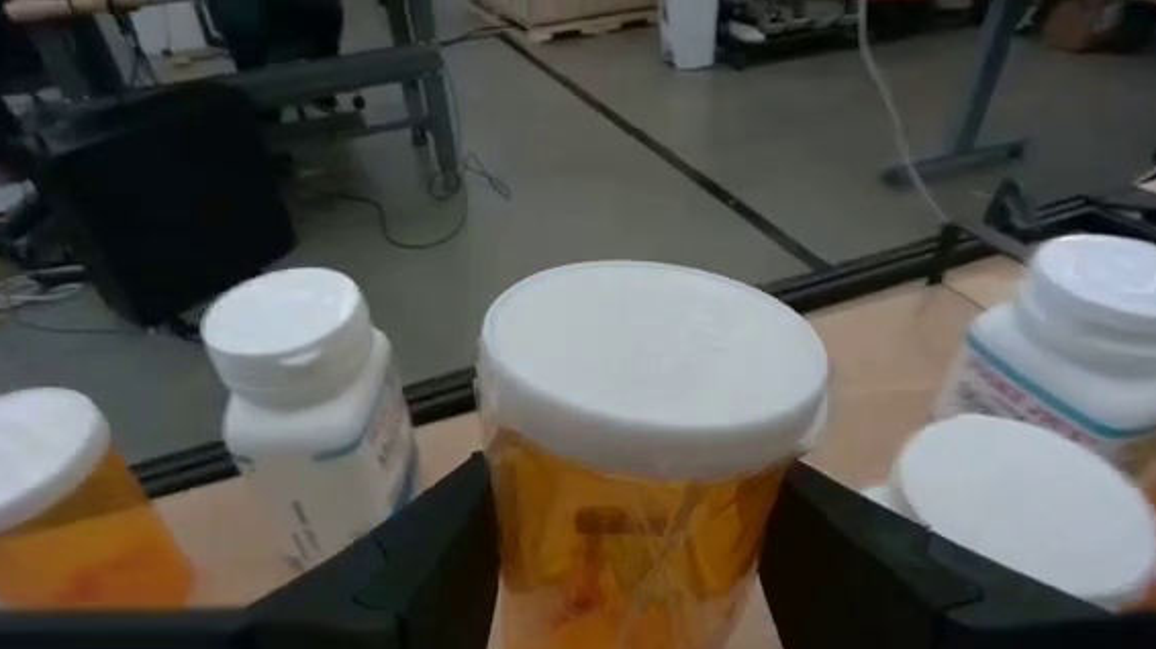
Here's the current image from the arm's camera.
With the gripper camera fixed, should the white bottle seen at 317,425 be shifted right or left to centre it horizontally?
Right.
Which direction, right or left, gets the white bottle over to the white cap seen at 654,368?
Right.
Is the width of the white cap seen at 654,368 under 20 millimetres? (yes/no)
No.
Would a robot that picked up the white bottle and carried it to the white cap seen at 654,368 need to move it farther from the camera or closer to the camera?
Closer.
